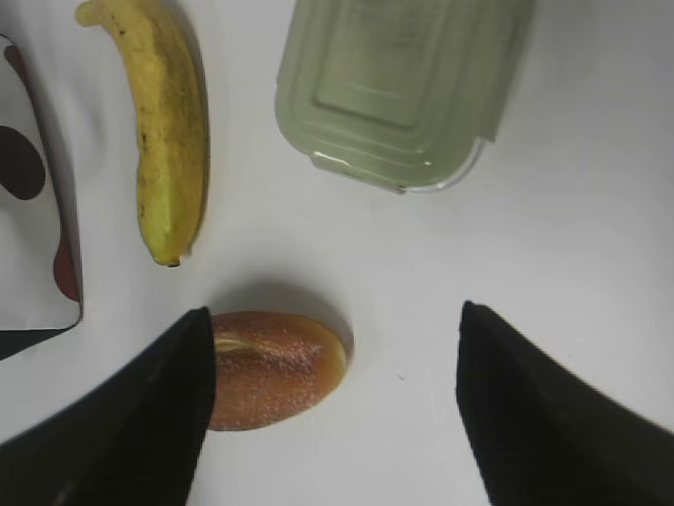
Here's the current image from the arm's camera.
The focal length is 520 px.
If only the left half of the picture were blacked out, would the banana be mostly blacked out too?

Yes.

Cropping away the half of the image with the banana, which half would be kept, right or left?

Right.

